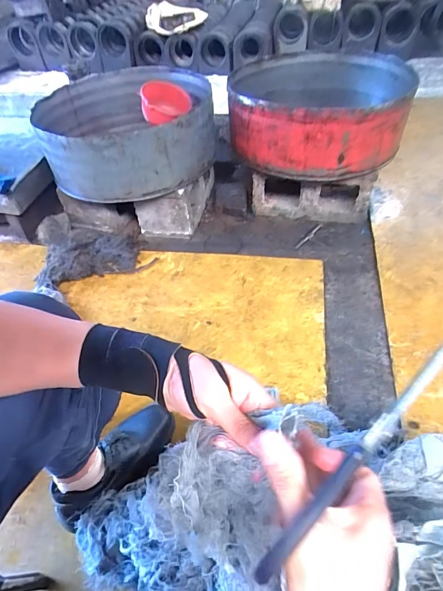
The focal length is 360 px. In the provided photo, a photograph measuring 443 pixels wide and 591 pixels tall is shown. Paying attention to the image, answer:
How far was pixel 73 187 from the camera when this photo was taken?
1078mm

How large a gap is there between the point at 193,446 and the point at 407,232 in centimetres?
106.0

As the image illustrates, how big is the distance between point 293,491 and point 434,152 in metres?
1.636

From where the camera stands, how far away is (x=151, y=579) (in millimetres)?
551

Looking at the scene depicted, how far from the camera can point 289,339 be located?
2.956ft

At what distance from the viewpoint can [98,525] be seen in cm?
61.7

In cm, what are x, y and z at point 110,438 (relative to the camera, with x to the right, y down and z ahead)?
(-21.0, 27.1, 67.9)

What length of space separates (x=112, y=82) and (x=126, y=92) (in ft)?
0.188

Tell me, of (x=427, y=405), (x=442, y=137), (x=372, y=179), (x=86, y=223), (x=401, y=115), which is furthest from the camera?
(x=442, y=137)

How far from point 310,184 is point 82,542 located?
1049mm

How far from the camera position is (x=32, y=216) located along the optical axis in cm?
126.6

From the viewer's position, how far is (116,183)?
1.005 metres

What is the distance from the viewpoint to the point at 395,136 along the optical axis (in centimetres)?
100.4

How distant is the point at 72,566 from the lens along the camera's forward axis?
0.623 m

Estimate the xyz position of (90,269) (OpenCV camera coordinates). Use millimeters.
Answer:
(-406, -82, 1117)

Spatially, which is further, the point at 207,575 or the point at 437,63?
the point at 437,63

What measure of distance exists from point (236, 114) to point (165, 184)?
0.286 m

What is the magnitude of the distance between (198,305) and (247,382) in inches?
27.87

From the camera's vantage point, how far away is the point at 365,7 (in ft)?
6.919

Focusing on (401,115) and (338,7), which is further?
(338,7)

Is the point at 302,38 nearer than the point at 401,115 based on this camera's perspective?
No

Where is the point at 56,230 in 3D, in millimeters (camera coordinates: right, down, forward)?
(-583, -228, 1267)

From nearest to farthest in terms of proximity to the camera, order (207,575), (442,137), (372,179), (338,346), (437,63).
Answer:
(207,575)
(338,346)
(372,179)
(442,137)
(437,63)
